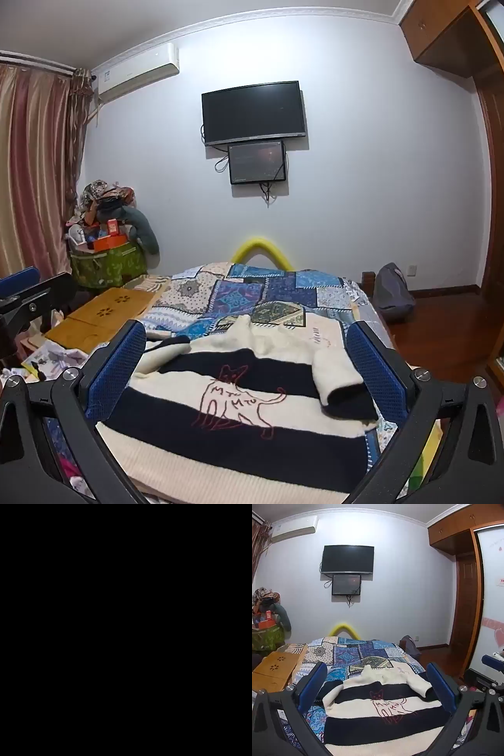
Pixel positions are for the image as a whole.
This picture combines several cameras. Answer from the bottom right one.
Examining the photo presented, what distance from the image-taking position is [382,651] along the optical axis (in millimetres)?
935

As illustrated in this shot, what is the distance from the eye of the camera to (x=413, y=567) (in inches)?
68.56

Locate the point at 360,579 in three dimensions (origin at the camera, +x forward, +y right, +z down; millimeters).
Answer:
(1521, -243, -697)

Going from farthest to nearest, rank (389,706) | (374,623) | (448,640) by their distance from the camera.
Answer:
(448,640), (374,623), (389,706)

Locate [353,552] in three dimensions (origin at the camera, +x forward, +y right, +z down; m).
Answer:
(1.397, -0.335, -1.087)

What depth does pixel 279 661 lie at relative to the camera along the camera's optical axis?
65.6cm

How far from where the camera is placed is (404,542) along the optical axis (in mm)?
1578

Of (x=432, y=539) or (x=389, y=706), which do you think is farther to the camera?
(x=432, y=539)

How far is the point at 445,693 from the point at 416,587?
203.1 centimetres

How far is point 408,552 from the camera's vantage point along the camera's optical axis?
1647mm

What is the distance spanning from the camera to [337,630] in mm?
1683

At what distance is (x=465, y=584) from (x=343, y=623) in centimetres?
230.9

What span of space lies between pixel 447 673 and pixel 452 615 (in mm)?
1315

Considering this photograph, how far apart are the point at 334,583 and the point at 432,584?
168.0cm

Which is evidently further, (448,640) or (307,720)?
(448,640)

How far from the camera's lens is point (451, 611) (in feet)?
7.14

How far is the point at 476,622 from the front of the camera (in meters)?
1.05

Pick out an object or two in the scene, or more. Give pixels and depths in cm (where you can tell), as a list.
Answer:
- small sweater [376,713]: 29.8 cm
- wooden lap table [273,671]
- green basket [266,638]
